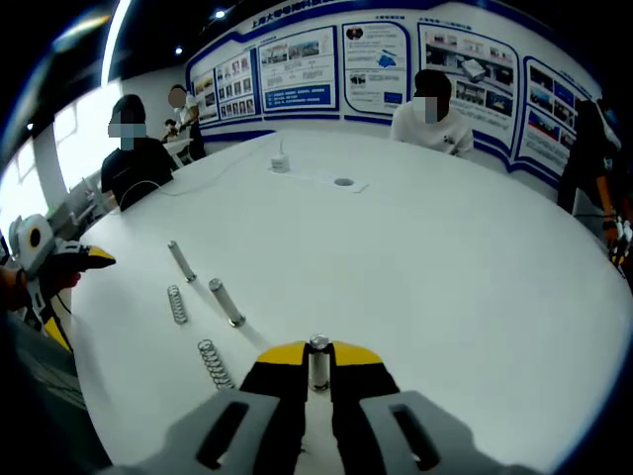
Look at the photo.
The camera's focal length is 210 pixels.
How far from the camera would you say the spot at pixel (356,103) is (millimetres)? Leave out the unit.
1780
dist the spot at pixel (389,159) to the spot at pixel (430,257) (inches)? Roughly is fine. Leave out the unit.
17
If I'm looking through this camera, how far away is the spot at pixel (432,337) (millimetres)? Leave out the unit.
161
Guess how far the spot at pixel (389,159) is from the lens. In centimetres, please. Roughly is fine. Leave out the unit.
57
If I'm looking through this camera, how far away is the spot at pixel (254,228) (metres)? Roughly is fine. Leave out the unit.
0.31
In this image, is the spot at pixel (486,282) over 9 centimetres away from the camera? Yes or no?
Yes.
